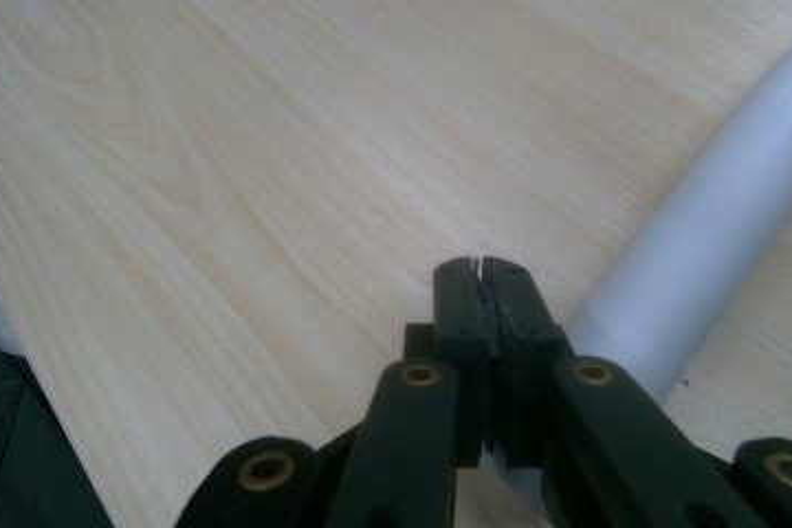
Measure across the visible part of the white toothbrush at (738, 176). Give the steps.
Physical span ≈ 2.6 cm
Edge pixels: (704, 151), (788, 212)
Span in the image = √((788 - 704)² + (212 - 151)²) = 104 px
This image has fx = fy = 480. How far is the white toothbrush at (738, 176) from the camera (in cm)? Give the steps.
Distance = focal length × physical span / span in the image = 480 × 2.6 / 104 = 12.0 cm
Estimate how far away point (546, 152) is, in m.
0.143
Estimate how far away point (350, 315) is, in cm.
13.1
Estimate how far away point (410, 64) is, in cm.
16.1
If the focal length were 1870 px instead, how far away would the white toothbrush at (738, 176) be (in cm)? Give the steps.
Distance = focal length × physical span / span in the image = 1870 × 2.6 / 104 = 46.8 cm
